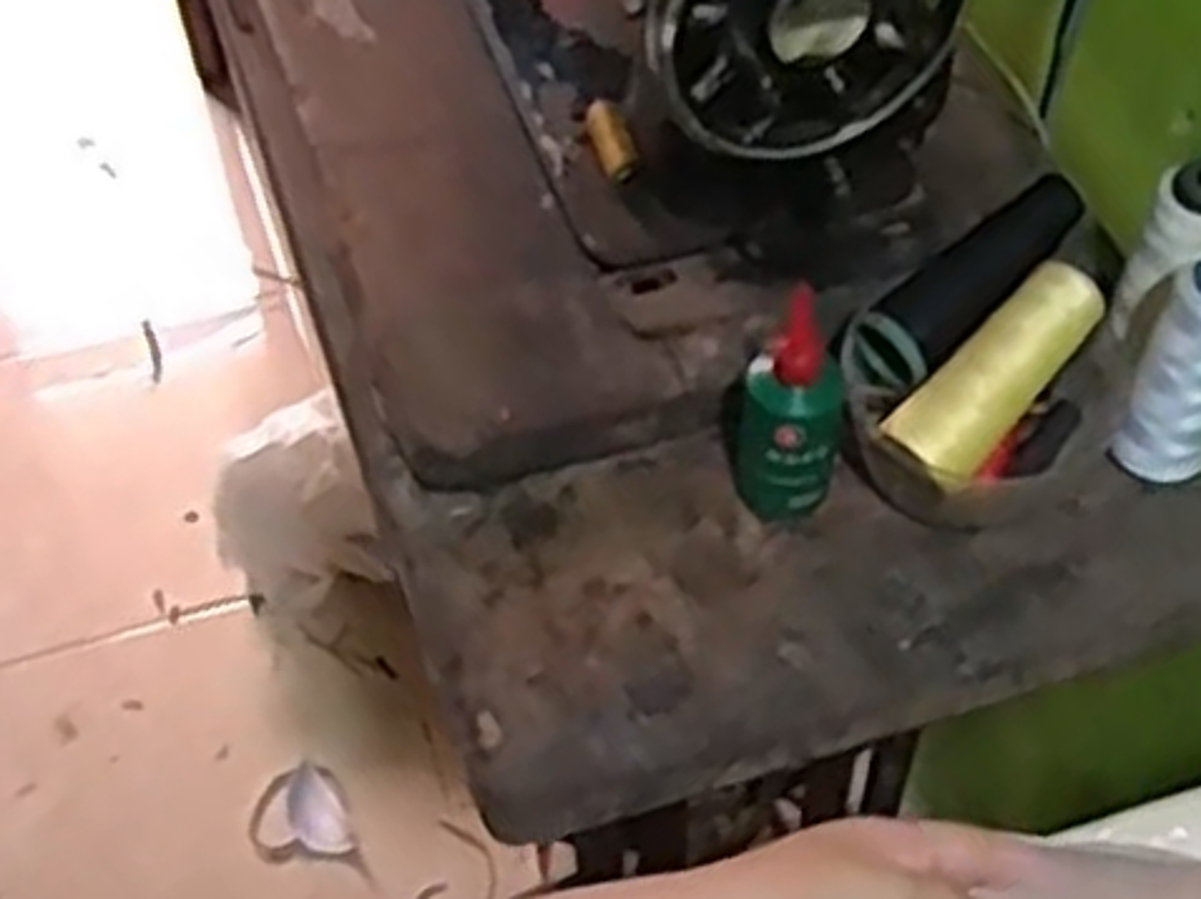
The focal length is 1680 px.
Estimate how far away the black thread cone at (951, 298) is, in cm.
73.7
